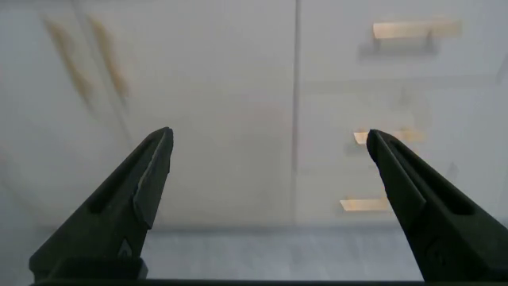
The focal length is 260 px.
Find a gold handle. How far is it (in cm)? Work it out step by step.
Pixel: (103, 36)
Edges: (96, 20), (124, 96)
Size in pixels = √((124 - 96)² + (96 - 20)²) = 81 px
Physical size ≈ 14.0 cm
Distance from the camera = focal length · physical size / size in pixels = 260 · 14.0 / 81 = 44.9 cm
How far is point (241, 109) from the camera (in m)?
0.53
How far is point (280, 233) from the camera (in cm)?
83.1
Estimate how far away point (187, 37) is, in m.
0.45
